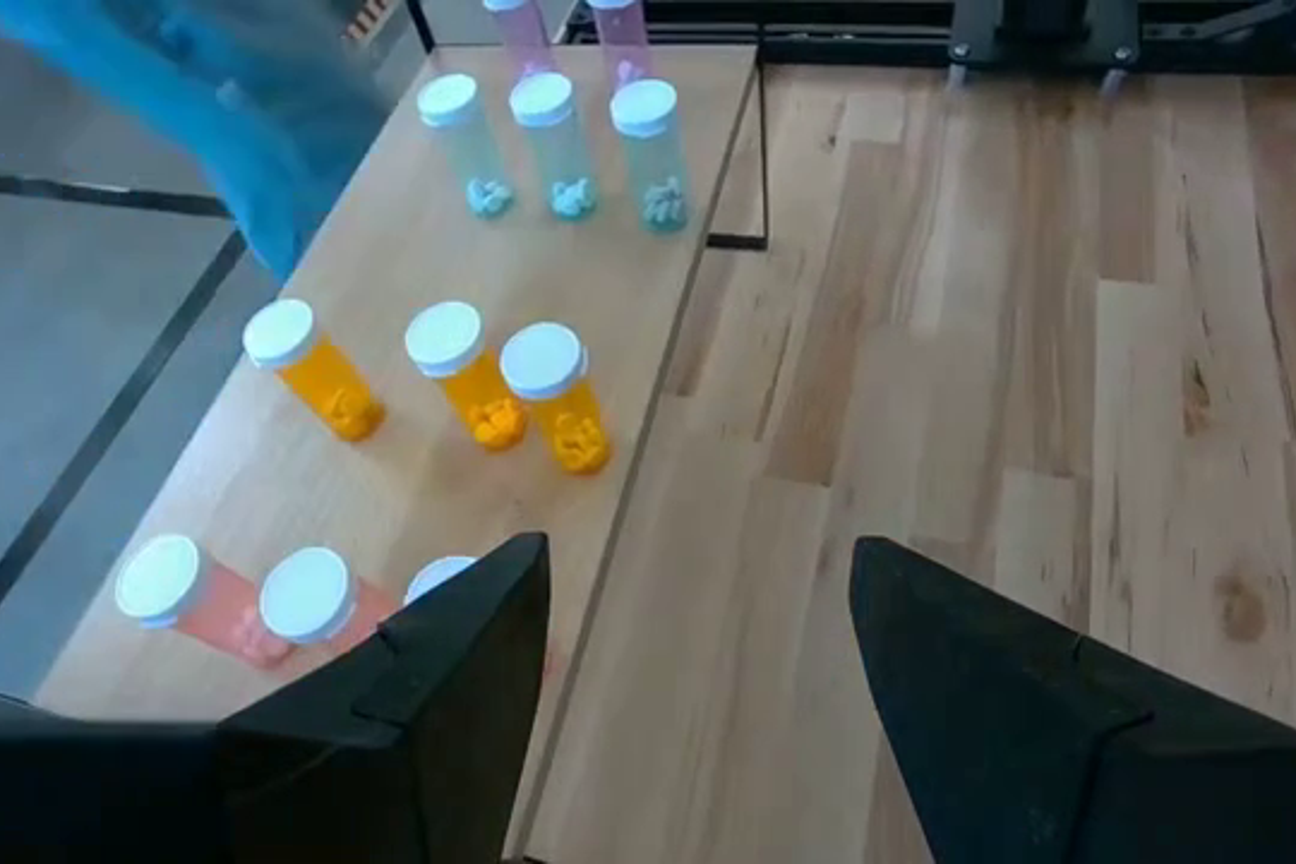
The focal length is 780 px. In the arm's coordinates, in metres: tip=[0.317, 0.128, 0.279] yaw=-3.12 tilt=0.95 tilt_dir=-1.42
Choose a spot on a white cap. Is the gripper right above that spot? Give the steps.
White cap: pixel (310, 589)
Going straight down, the gripper lands at: (785, 833)
Offset right in the picture ≈ -0.122 m
Offset up in the picture ≈ 0.043 m
Picture right, in the arm's axes = (cos(yaw), sin(yaw)) = (cos(-3.12), sin(-3.12)) = (-1.000, -0.022)
Picture up, in the arm's axes = (-sin(yaw), cos(yaw)) = (0.022, -1.000)
Move = offset right * picture right + offset up * picture up = -0.122 * (-1.000, -0.022) + 0.043 * (0.022, -1.000) = (0.123, -0.040) m
New position = tip + move = (0.317, 0.128) + (0.123, -0.040) = (0.440, 0.088) m
Distance to move = sqrt(0.123^2 + (-0.040)^2) = 0.129 m
Lined up (within 0.02 m)? 0.129 >= 0.02, so no
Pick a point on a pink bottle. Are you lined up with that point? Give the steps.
Pink bottle: pixel (183, 591)
Going straight down, the gripper lands at: (785, 833)
Offset right in the picture ≈ -0.163 m
Offset up in the picture ≈ 0.044 m
Picture right, in the arm's axes = (cos(yaw), sin(yaw)) = (cos(-3.12), sin(-3.12)) = (-1.000, -0.022)
Picture up, in the arm's axes = (-sin(yaw), cos(yaw)) = (0.022, -1.000)
Move = offset right * picture right + offset up * picture up = -0.163 * (-1.000, -0.022) + 0.044 * (0.022, -1.000) = (0.164, -0.040) m
New position = tip + move = (0.317, 0.128) + (0.164, -0.040) = (0.481, 0.088) m
Distance to move = sqrt(0.164^2 + (-0.040)^2) = 0.169 m
Lined up (within 0.02 m)? 0.169 >= 0.02, so no
